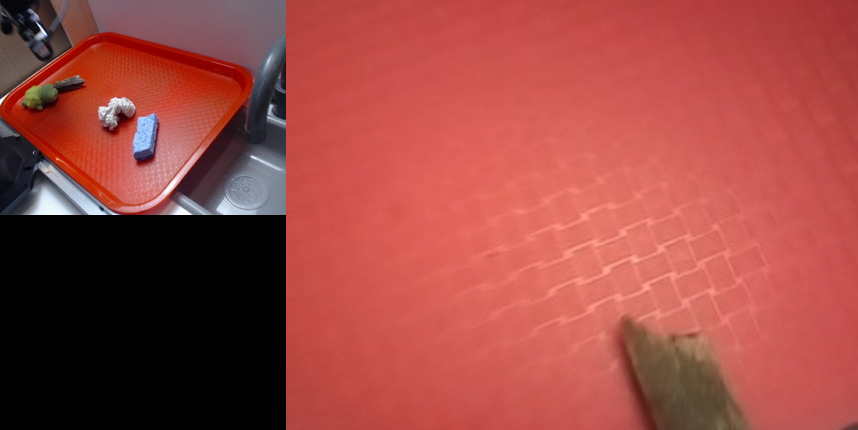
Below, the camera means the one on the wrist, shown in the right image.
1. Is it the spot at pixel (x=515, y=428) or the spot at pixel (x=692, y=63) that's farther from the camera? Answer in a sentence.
That would be the spot at pixel (x=692, y=63).
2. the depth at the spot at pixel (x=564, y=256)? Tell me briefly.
Maybe 19.0 cm.
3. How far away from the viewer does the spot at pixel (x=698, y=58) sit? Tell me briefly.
About 20.8 cm.
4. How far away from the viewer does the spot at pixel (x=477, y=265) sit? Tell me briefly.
Roughly 18.8 cm from the viewpoint.
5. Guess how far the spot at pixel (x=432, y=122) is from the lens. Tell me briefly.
Roughly 19.9 cm.
